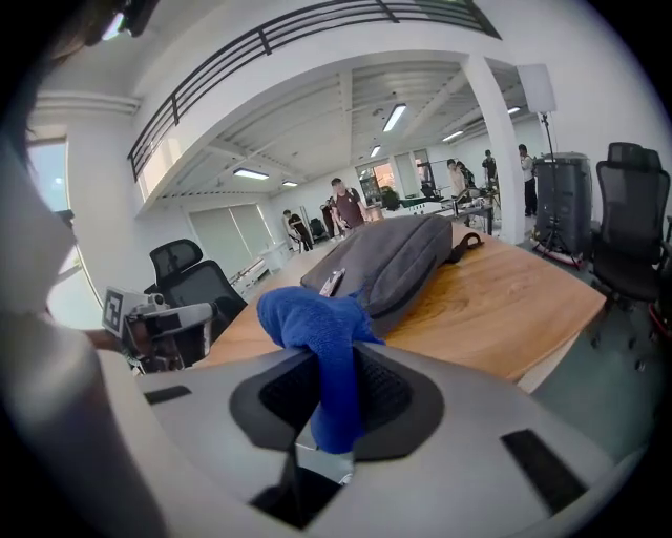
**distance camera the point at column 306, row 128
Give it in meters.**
2.45 m

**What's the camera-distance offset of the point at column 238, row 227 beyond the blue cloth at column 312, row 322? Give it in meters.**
4.47 m

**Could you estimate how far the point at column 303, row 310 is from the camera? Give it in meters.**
0.11 m

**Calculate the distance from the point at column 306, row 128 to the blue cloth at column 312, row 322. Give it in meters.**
3.57 m

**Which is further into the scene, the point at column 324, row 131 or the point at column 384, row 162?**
the point at column 384, row 162

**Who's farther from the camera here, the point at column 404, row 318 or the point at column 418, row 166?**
the point at column 418, row 166

